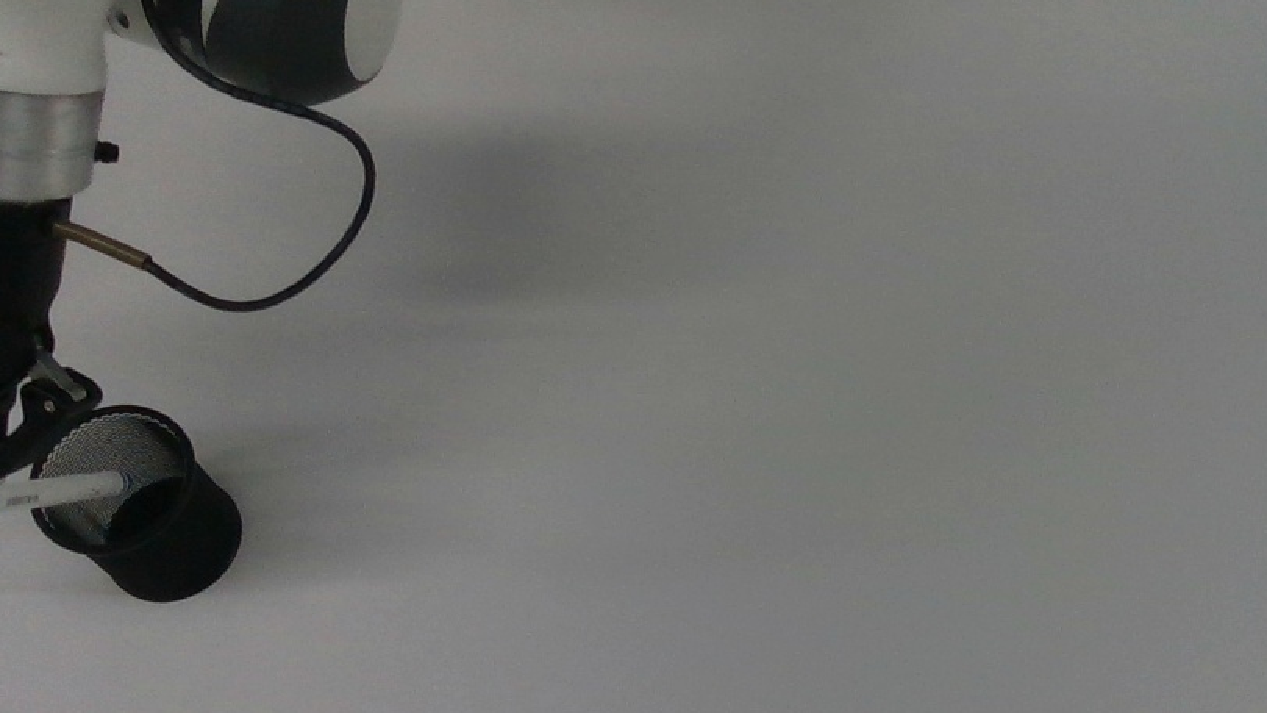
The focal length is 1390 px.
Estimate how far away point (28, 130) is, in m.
0.56
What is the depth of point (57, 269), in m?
0.62
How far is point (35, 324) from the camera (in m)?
0.62
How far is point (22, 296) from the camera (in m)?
0.60
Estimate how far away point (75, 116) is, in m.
0.58
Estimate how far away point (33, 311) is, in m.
0.61
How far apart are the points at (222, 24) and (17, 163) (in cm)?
10.4
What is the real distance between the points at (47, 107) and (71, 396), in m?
0.13
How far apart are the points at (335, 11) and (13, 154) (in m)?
0.14
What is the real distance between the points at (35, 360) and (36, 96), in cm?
12.4
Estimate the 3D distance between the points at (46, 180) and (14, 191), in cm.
1.3
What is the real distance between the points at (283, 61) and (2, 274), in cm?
14.9
